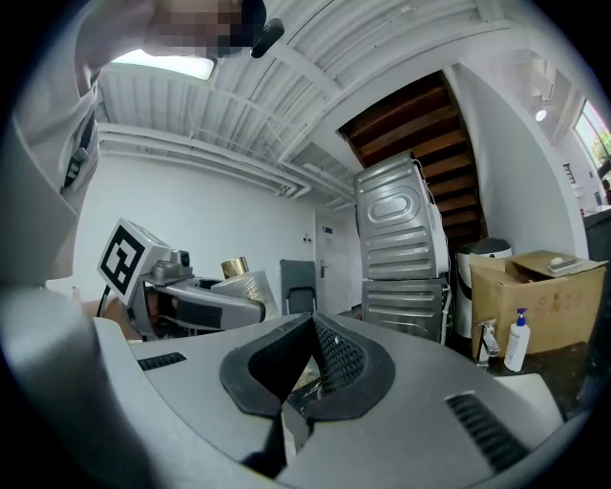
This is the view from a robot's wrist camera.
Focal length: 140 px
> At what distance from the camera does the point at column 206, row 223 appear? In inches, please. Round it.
Maybe 62 inches.
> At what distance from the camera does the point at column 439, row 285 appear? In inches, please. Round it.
Maybe 23 inches.
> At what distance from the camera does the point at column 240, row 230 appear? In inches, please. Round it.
Maybe 72 inches.
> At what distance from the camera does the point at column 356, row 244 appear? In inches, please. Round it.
Maybe 142 inches.
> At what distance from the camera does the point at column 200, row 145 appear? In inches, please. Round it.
Maybe 47 inches.
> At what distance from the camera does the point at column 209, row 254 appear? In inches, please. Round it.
Maybe 60 inches.
